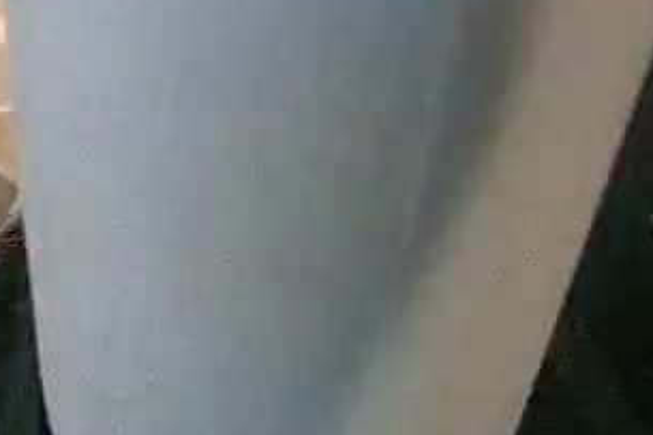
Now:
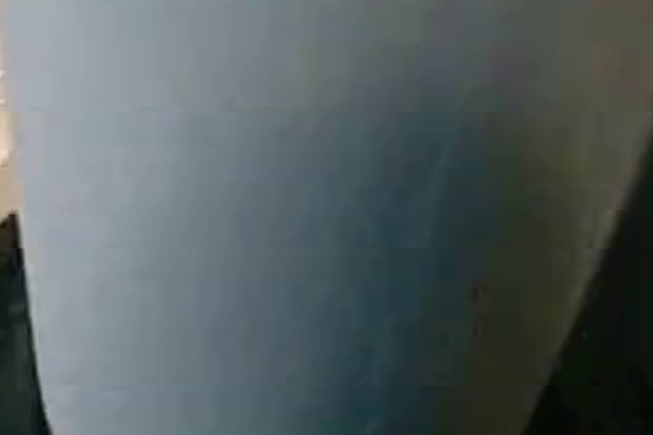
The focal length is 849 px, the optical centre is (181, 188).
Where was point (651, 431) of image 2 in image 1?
on the gripper
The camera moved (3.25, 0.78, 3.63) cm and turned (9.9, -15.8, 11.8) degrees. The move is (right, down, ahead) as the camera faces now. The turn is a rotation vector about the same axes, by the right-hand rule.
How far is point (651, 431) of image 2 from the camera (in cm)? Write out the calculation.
Match in image 1: it moves with the camera, so can't triangulate
Estimated depth ≈ 6.6 cm
